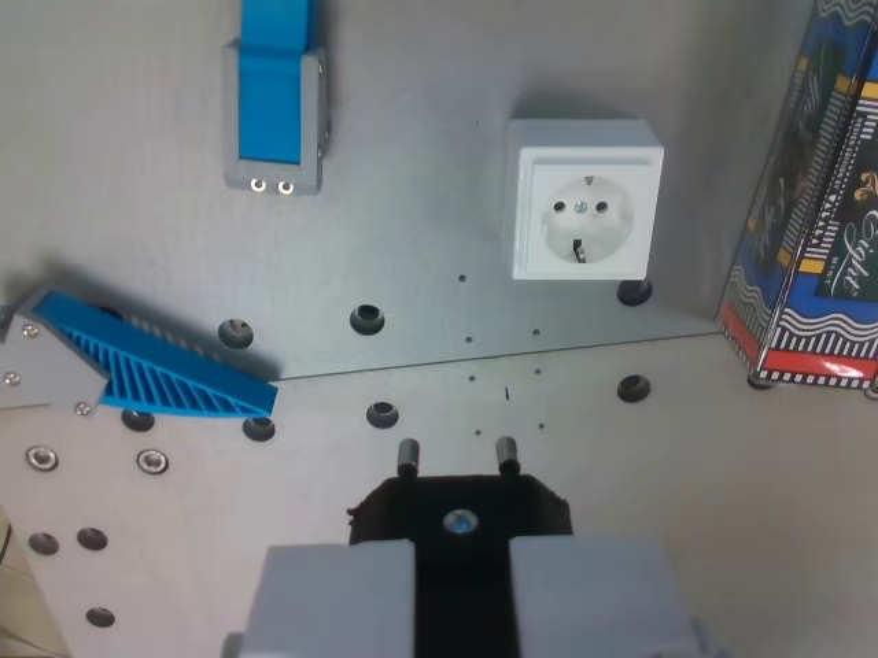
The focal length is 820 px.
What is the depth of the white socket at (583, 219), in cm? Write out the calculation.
Physical size ≈ 7.4 cm
Opposite edges: (583, 119), (583, 278)
Size in pixels = 278 - 119 = 159 px
Distance from the camera = focal length × physical size / size in pixels = 820 × 7.4 / 159 = 38.2 cm
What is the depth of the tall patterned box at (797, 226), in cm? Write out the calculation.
Physical size ≈ 14.6 cm
Opposite edges: (797, 62), (797, 381)
Size in pixels = 381 - 62 = 319 px
Distance from the camera = focal length × physical size / size in pixels = 820 × 14.6 / 319 = 37.5 cm
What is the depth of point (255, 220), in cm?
41.1
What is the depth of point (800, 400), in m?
0.468
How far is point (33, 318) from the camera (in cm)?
39.4
